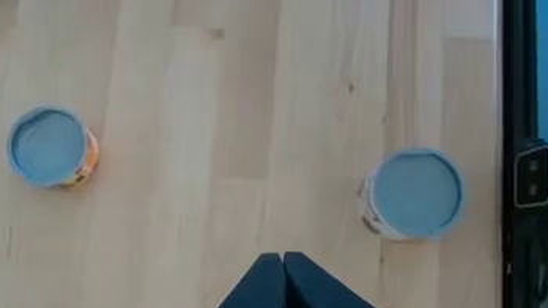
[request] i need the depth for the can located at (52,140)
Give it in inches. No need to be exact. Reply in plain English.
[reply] Looking through the camera, the can located at (52,140) is about 16 in away.
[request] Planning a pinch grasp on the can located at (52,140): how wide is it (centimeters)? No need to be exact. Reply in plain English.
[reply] Width-wise, the can located at (52,140) comes in at 7 cm.
